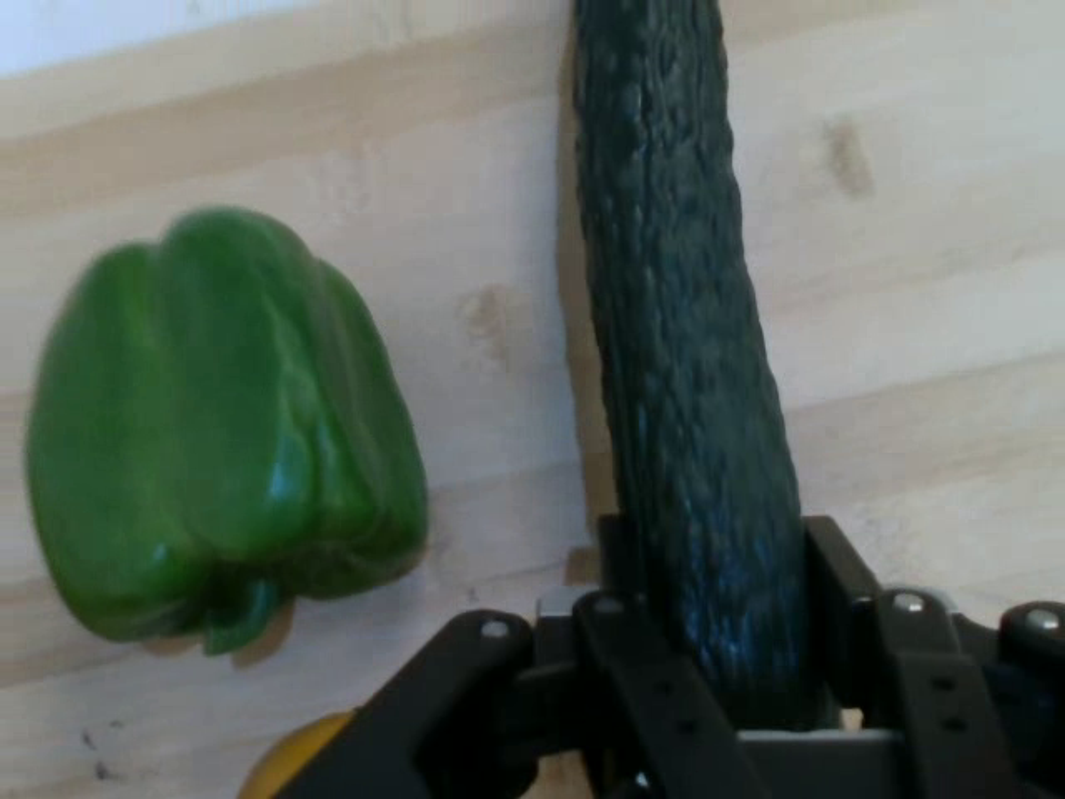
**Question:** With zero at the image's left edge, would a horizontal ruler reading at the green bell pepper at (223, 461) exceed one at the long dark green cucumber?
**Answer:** No

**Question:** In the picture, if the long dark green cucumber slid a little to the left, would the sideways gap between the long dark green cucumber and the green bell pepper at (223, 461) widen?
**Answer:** No

